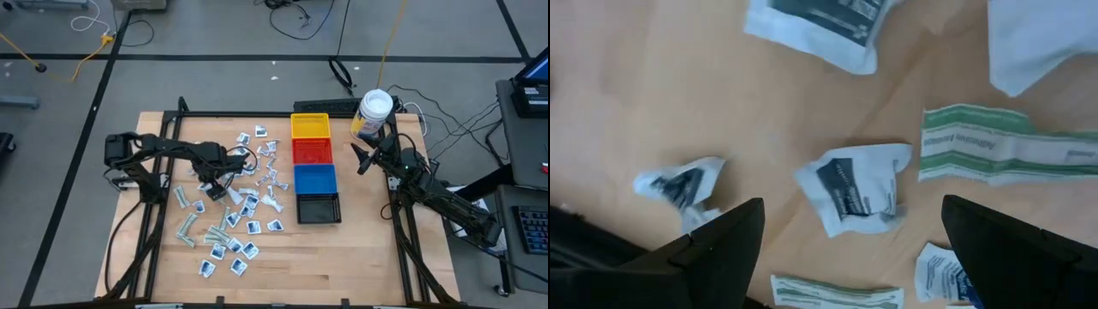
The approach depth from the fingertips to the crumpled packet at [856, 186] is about 0.02m.
